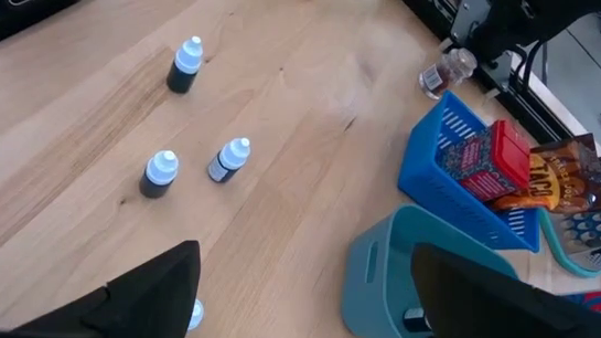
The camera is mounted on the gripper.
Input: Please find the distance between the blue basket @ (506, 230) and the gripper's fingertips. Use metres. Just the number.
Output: 0.303
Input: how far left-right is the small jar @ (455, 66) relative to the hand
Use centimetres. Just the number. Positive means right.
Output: 20.4
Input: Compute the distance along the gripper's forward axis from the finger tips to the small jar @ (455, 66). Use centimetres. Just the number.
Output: 35.8
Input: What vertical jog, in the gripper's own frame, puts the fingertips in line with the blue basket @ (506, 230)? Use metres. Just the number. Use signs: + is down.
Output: 0.090
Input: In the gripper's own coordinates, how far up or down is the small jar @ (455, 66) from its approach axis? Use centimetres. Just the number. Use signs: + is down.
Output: -5.1
